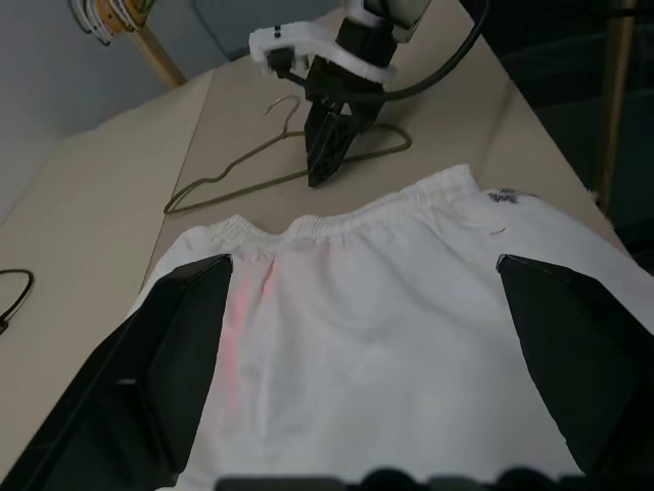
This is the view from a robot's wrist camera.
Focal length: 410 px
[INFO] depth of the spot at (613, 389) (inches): 2.5
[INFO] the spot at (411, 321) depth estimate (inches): 9.6
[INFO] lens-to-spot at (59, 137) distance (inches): 31.6
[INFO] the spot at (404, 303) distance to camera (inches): 9.9
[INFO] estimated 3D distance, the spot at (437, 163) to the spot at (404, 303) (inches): 5.3
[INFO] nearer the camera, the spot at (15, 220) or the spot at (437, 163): spot at (437, 163)
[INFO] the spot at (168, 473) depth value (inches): 2.8
